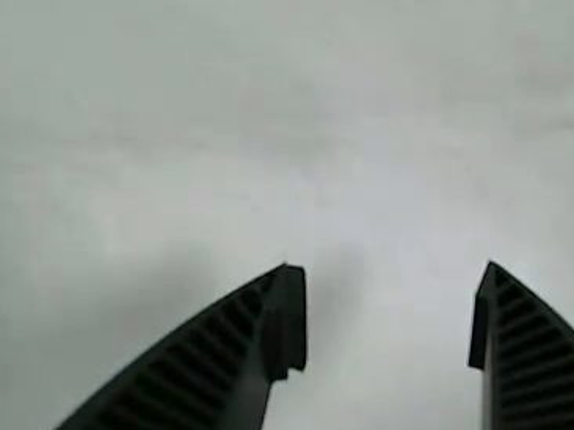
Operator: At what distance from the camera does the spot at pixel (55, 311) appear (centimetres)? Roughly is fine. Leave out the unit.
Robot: 18
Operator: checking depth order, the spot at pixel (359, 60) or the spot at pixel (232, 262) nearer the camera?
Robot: spot at pixel (359, 60)
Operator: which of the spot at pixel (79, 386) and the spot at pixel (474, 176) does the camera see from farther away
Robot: spot at pixel (79, 386)
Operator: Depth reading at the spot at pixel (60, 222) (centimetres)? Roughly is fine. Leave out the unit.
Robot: 16
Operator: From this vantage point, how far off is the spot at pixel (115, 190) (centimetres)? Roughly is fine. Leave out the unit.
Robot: 16
